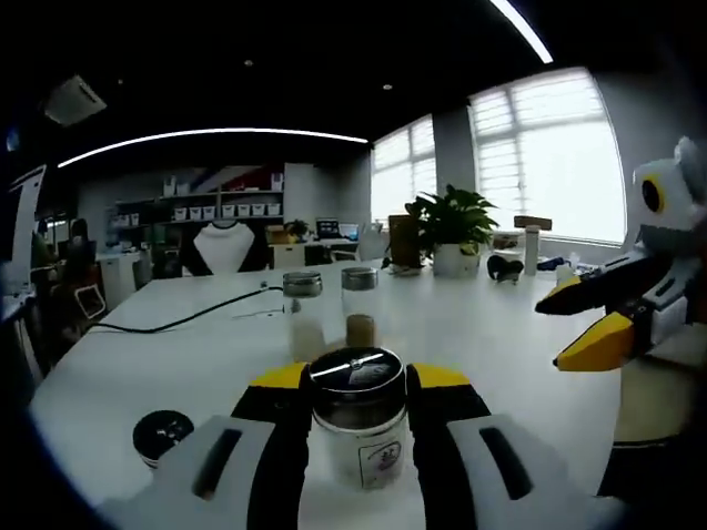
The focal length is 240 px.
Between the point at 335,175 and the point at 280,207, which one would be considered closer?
the point at 280,207

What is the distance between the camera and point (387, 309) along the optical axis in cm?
51.8

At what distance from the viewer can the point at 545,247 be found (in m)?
1.632

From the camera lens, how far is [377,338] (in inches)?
14.87

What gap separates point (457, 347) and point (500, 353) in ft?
0.233

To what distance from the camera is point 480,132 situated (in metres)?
2.131

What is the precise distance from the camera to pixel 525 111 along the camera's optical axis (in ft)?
5.014

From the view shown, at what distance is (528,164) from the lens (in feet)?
5.531

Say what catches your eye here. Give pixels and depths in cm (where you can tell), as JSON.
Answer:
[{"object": "black round cap", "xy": [163, 434]}, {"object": "black cable", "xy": [188, 319]}, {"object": "seasoning bottle", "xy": [363, 446], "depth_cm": 8.2}, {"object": "white table", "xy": [498, 332], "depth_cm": 35.9}]

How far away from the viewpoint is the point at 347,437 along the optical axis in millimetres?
82

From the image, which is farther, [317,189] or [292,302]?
[317,189]

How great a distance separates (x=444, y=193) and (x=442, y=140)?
2.435ft

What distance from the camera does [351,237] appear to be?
3.611 meters

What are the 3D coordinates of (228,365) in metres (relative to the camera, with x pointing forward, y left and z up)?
(0.276, 0.179, -0.142)

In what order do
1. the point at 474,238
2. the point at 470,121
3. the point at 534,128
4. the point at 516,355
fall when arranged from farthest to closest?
the point at 470,121
the point at 534,128
the point at 474,238
the point at 516,355

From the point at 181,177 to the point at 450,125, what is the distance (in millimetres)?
5212

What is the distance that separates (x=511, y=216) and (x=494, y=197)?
0.294 metres

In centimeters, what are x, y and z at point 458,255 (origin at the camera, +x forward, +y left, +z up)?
(81.8, -39.7, 3.5)
